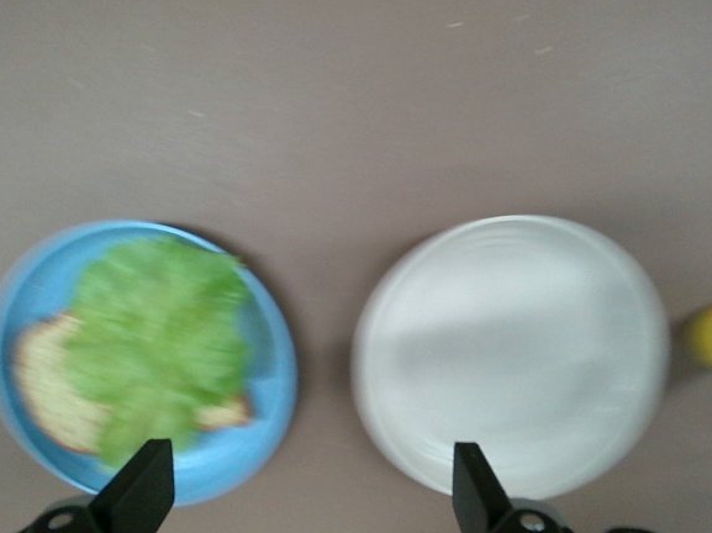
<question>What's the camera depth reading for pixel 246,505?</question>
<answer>34.4 cm</answer>
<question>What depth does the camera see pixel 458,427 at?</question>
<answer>32.2 cm</answer>
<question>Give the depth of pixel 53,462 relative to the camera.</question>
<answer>32.4 cm</answer>
